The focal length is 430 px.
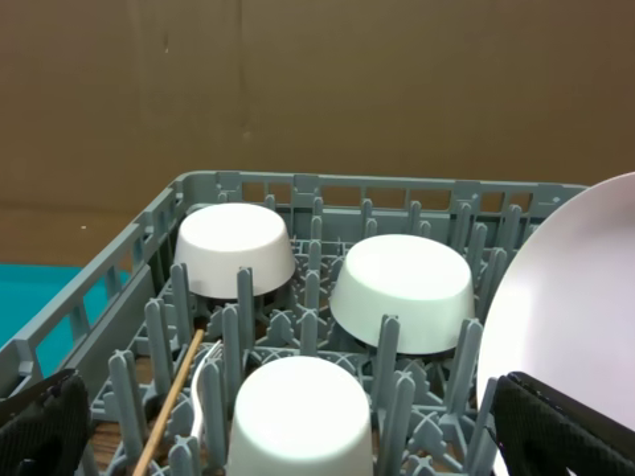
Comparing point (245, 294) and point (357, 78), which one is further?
point (357, 78)

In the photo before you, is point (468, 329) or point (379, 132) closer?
point (468, 329)

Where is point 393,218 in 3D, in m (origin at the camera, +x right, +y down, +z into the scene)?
(0.089, -0.023, 0.514)

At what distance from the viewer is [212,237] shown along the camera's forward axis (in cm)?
37.2

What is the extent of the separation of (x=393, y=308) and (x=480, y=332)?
0.194 feet

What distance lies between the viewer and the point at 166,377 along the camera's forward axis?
30.3cm

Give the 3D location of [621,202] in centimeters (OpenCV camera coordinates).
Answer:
(16.5, -1.9, 24.2)

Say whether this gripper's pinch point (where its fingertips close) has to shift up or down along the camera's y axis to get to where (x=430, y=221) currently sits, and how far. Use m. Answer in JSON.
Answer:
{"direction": "up", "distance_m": 0.054}

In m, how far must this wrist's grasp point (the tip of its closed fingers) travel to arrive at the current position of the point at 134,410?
0.194

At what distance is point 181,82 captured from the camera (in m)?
0.558

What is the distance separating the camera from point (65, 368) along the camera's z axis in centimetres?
26.4

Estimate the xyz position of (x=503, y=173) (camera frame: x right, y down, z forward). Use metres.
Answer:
(0.244, -0.085, 0.580)

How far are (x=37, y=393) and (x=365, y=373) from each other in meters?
0.292

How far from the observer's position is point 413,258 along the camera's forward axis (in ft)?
1.136

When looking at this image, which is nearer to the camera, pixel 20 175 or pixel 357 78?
pixel 357 78

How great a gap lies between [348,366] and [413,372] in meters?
0.047

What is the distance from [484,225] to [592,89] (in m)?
0.225

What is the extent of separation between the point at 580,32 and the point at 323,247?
0.386m

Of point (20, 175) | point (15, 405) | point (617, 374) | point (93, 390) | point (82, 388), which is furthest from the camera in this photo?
point (20, 175)

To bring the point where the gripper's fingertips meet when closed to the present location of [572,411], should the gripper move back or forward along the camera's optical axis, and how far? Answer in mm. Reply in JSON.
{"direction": "back", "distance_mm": 20}

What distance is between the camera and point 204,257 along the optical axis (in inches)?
14.07

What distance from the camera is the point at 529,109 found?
54.5 centimetres

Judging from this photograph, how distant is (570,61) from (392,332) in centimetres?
44.1

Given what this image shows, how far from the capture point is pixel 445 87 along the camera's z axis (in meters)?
0.541

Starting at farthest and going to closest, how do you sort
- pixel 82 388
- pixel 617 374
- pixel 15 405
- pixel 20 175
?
pixel 20 175, pixel 617 374, pixel 82 388, pixel 15 405

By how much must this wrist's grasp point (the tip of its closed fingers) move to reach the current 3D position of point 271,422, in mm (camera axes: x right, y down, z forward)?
(-12, 37, 71)

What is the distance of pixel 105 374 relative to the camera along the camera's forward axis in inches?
12.15
